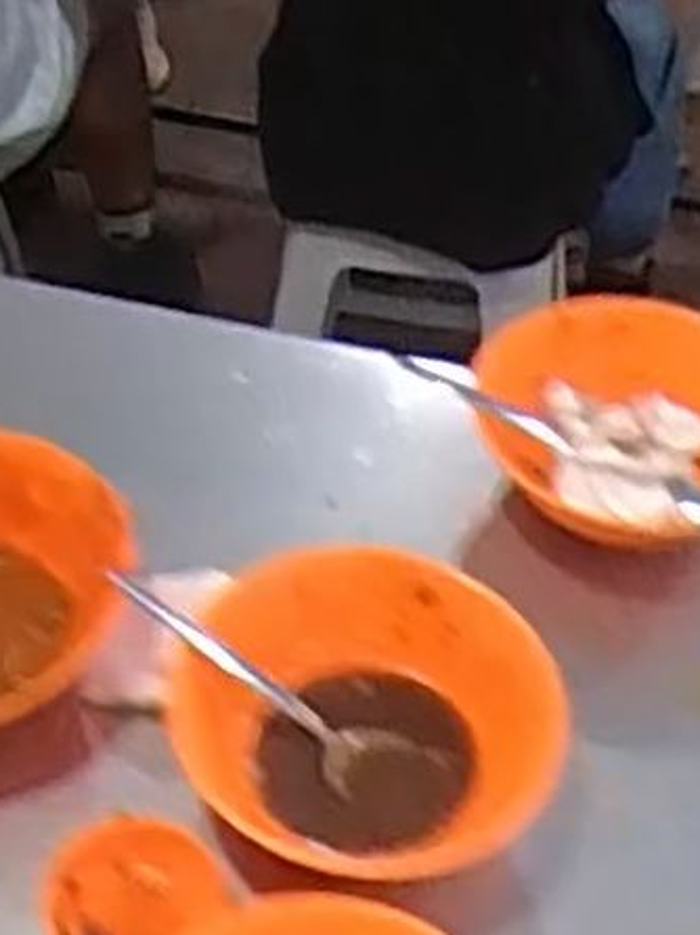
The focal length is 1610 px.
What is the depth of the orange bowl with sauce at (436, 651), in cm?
67.0
